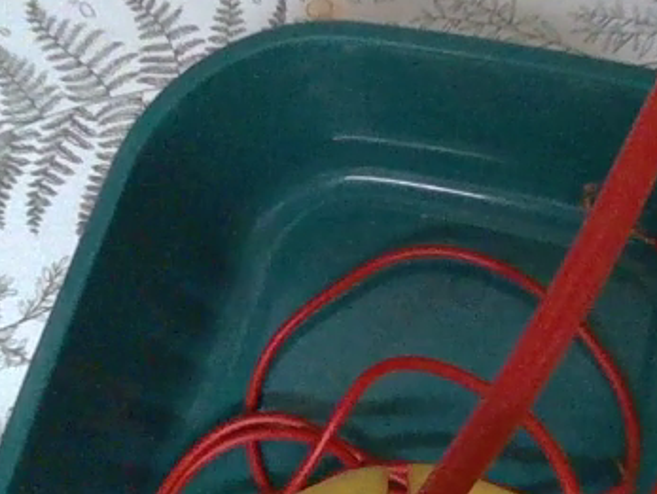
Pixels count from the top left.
[INFO] point x=35, y=458 depth (from camera) (millimeters): 164
[INFO] the teal tray at x=89, y=345 depth (from camera) (millimeters): 175
[INFO] point x=375, y=441 depth (from camera) (millimeters): 206
[INFO] point x=527, y=40 depth (from camera) (millimeters): 236
[INFO] point x=597, y=377 depth (from camera) (millimeters): 199
[INFO] point x=508, y=451 depth (from camera) (millimeters): 197
[INFO] estimated 3D distance, the teal tray at x=89, y=345 to point x=508, y=451 (millimeters): 110
